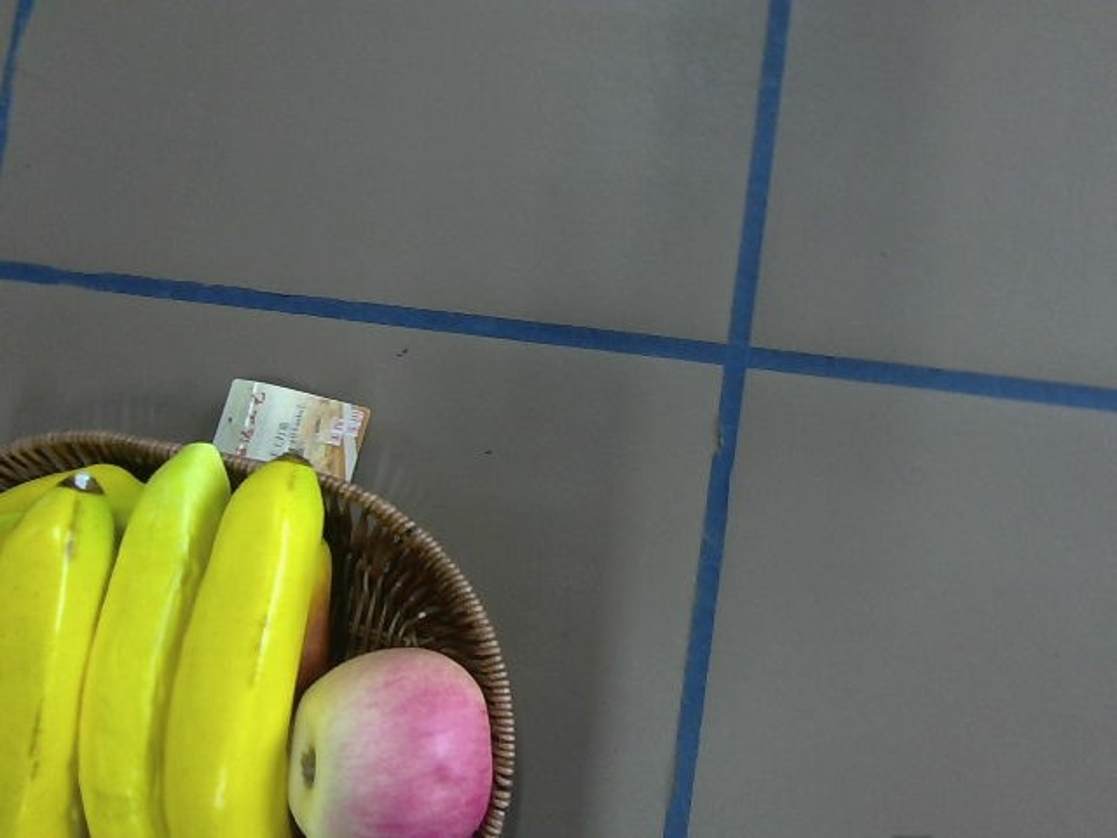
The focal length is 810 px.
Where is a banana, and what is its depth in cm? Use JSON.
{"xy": [241, 645], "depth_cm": 29.3}
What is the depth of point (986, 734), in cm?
35.2
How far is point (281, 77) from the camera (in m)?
0.420
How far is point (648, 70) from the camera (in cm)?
39.7
